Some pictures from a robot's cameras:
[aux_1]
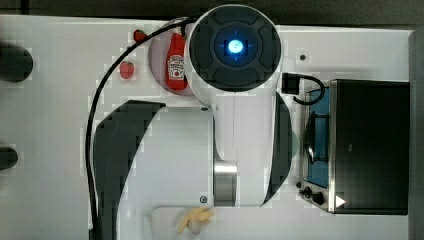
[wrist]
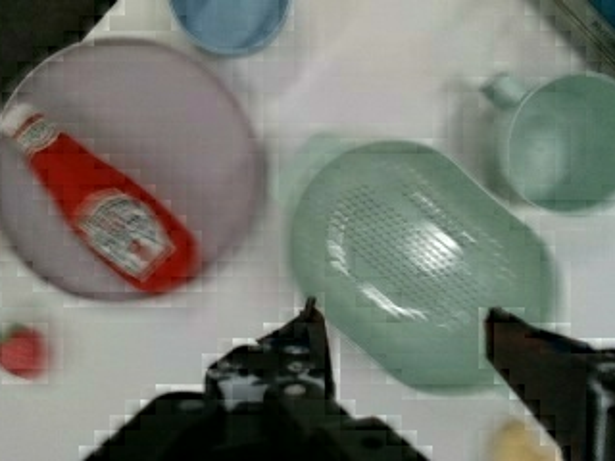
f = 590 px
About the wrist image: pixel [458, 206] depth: 0.538 m
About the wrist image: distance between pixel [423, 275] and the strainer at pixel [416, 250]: 0.024 m
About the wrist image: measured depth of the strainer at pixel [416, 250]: 0.546 m
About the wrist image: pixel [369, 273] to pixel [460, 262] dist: 0.083 m
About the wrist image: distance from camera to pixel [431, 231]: 0.548 m
